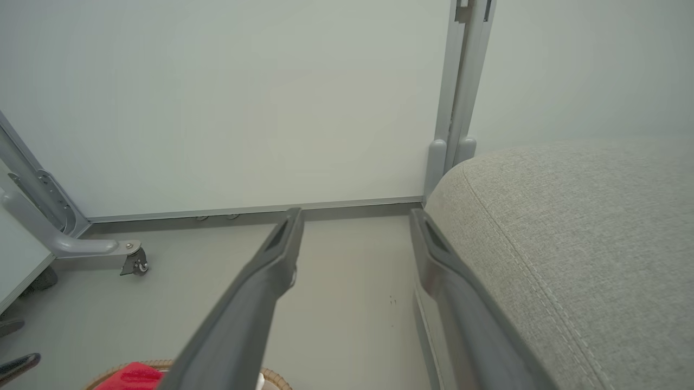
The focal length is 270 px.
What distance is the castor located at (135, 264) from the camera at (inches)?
24.2 in

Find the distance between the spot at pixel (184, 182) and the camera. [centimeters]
65.1 cm

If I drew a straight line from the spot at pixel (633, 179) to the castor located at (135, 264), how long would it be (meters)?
0.874 m

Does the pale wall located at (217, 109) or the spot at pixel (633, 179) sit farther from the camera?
the pale wall located at (217, 109)

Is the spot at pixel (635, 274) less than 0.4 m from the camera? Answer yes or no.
yes

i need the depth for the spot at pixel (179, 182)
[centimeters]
65.1 cm

